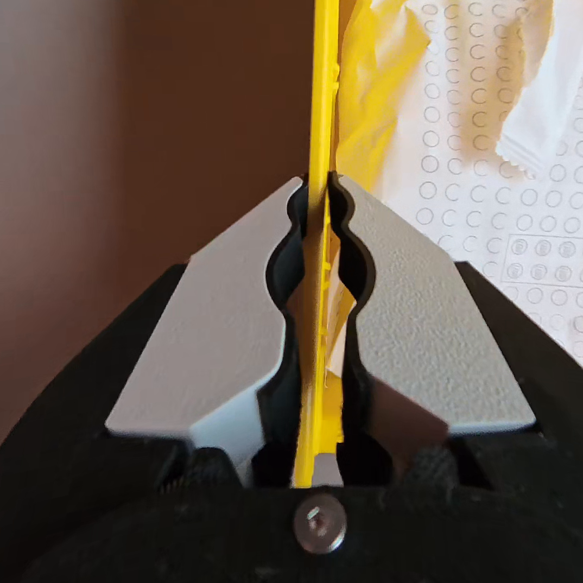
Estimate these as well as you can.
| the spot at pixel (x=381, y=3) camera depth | 15.1 centimetres |
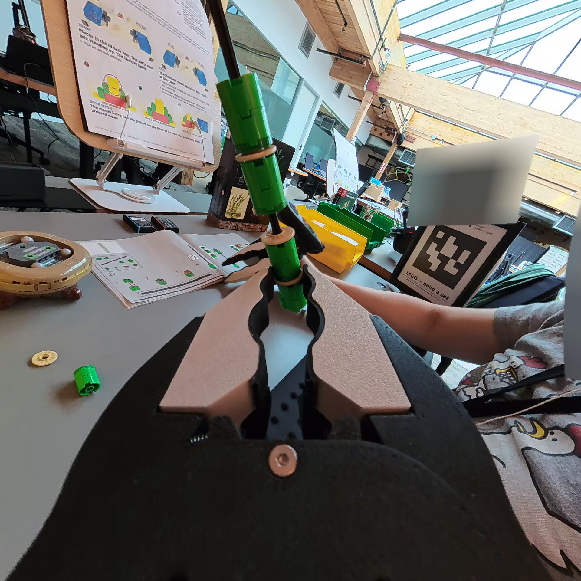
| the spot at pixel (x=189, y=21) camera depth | 52.3 centimetres |
